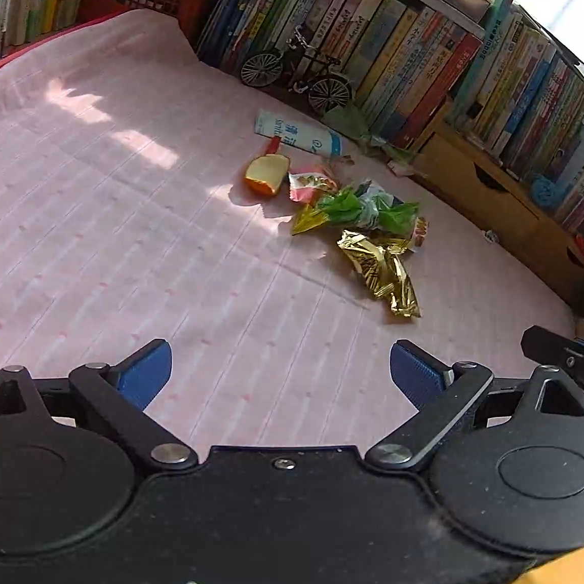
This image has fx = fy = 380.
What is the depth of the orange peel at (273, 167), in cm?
40.1
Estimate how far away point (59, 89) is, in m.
0.355
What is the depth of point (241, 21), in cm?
47.4
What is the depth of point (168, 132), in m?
0.386
